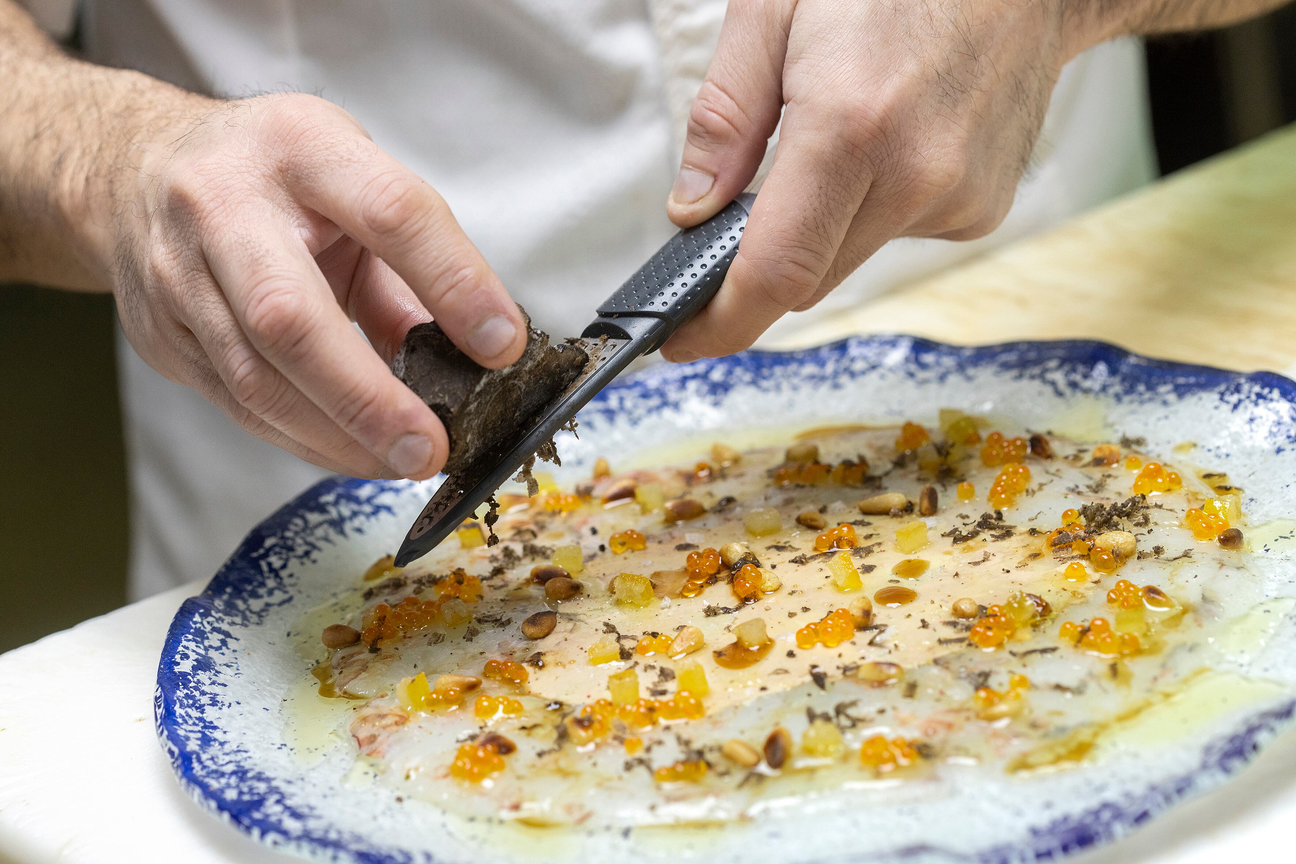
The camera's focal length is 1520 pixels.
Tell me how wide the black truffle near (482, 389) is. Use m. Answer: 0.044 metres
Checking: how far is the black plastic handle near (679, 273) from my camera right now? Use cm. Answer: 39.7 centimetres
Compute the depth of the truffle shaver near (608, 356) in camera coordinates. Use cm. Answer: 38.6 centimetres
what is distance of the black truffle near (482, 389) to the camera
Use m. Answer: 0.366 metres
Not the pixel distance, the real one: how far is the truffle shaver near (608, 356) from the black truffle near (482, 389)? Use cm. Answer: 3.7 centimetres
